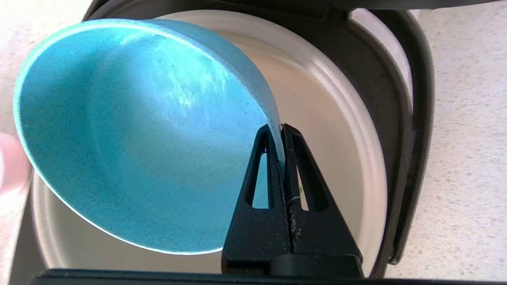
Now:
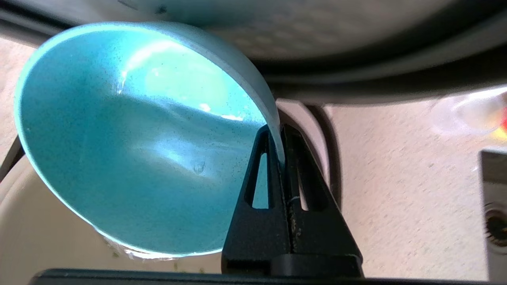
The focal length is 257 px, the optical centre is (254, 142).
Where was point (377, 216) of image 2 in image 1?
[458, 173]
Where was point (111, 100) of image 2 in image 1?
moved
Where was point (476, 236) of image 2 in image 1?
out of view
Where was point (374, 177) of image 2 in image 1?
[461, 126]
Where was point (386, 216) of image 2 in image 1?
[470, 174]
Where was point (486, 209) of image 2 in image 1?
out of view
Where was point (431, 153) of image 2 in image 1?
out of view
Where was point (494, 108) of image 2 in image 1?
out of view
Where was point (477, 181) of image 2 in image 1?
out of view
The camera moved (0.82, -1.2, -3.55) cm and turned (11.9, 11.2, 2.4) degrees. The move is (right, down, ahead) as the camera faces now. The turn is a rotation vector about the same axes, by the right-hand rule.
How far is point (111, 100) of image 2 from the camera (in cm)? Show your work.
Same point in image 1: it moved, so can't triangulate
Depth by eye ≈ 14.5 cm
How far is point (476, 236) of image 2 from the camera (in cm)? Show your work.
Same point in image 1: out of view, so can't triangulate
Depth by eye ≈ 38.5 cm
